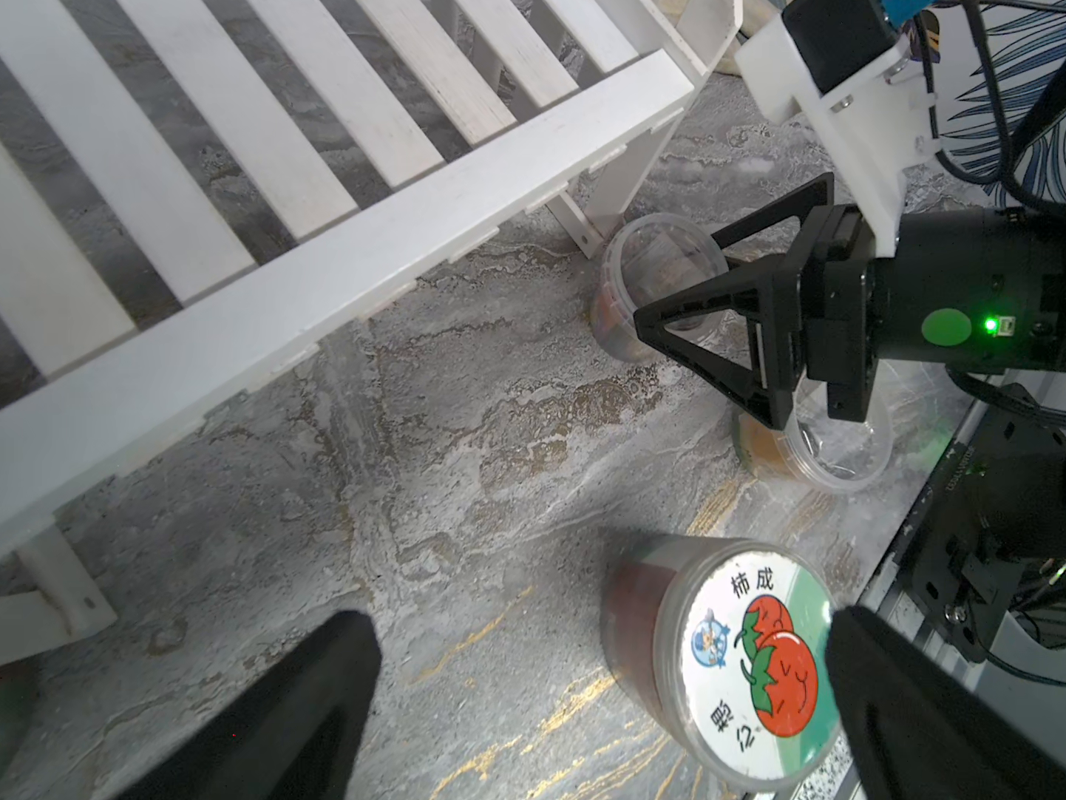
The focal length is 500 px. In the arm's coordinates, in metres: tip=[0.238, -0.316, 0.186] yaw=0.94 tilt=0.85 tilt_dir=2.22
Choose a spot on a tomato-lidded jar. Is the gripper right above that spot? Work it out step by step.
Tomato-lidded jar: at (749, 656)
Going straight down, the gripper lands at: (498, 579)
Error right in the picture ~ 0.090 m
Error up in the picture ~ -0.023 m
Picture right, in the arm's axes = (cos(yaw), sin(yaw)) = (cos(0.94), sin(0.94)) = (0.590, 0.808)
Picture up, in the arm's axes = (-sin(yaw), cos(yaw)) = (-0.808, 0.590)
Move = error right * picture right + error up * picture up = 0.090 * (0.590, 0.808) + (-0.023) * (-0.808, 0.590) = (0.072, 0.059) m
Target = tip + move = (0.238, -0.316) + (0.072, 0.059) = (0.310, -0.257) m
Distance to move = sqrt(0.072**2 + 0.059**2) = 0.093 m
Lined up (within 0.02 m)? 0.093 >= 0.02, so no
